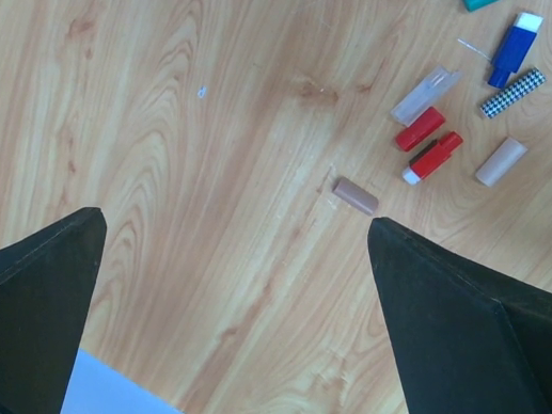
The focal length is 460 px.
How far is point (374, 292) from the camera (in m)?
0.333
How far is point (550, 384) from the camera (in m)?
0.062
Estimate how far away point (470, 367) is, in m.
0.083
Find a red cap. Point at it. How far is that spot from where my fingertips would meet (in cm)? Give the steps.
Where the fingertips would meet: at (233, 222), depth ≈ 14.9 cm
Red cap: at (429, 122), depth ≈ 28.0 cm
Forward = object depth − fingertip depth = 28.0 − 14.9 = 13.1 cm
Right of the fingertips ≈ 11.9 cm
Down from the fingertips ≈ -4.4 cm
Total distance = √(forward² + right² + down²) = √(13.1² + 11.9² + (-4.4)²) = 18.2 cm
